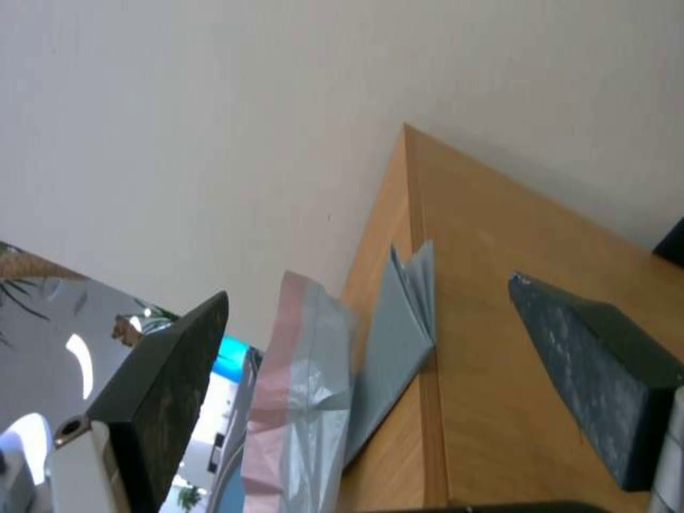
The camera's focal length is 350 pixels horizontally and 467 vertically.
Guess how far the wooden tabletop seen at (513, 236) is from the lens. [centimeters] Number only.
34.6

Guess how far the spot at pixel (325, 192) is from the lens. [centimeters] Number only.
51.9

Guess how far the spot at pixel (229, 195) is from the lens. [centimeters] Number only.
53.3

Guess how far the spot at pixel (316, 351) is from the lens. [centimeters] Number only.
26.3

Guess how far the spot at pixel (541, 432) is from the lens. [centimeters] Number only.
20.5

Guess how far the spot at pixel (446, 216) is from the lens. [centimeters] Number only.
32.0

